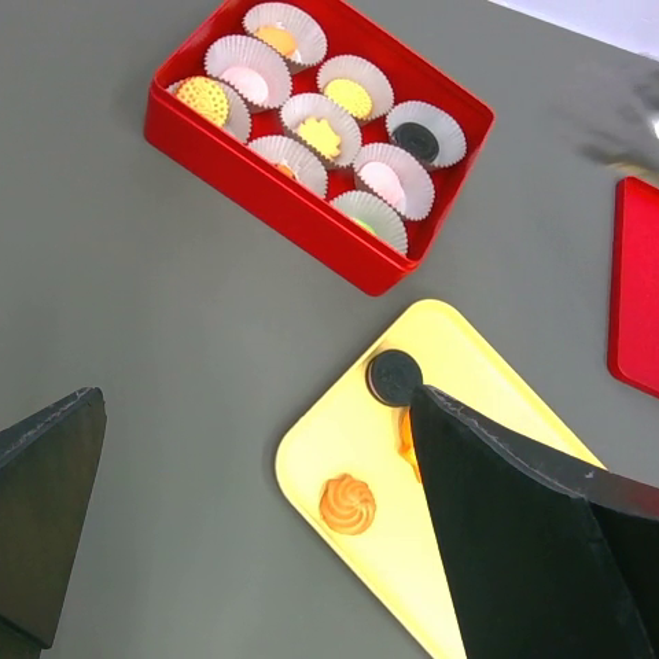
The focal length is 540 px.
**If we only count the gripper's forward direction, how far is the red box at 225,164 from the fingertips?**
Roughly 11.1 inches.

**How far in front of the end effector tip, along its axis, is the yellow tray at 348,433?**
Roughly 4.8 inches.

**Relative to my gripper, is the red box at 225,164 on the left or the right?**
Left.

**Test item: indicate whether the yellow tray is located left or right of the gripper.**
Right.

